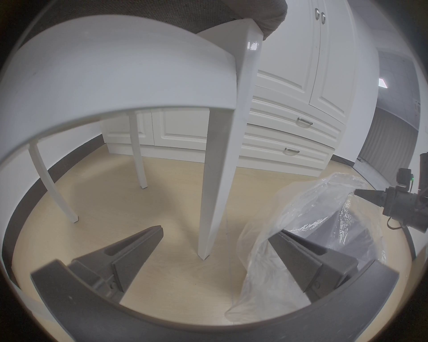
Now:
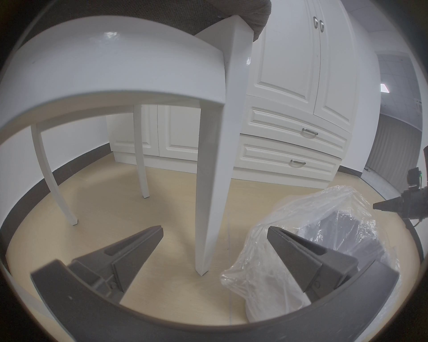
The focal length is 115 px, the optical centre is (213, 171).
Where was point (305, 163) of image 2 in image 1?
[299, 151]
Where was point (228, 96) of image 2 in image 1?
[238, 101]
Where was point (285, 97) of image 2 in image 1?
[282, 86]
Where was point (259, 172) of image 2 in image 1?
[254, 159]
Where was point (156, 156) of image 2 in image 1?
[151, 146]
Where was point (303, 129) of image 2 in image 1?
[298, 119]
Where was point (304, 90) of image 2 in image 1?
[302, 80]
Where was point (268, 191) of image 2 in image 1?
[263, 178]
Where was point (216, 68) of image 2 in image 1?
[230, 74]
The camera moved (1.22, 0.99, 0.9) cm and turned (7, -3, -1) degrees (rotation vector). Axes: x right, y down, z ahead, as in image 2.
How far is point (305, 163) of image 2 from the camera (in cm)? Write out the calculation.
Match in image 1: (299, 151)
Lens distortion: too large to triangulate
Depth ≈ 57.1 cm
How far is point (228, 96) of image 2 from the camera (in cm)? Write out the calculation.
Match in image 1: (238, 101)
Lens distortion: too large to triangulate
Depth ≈ 6.7 cm
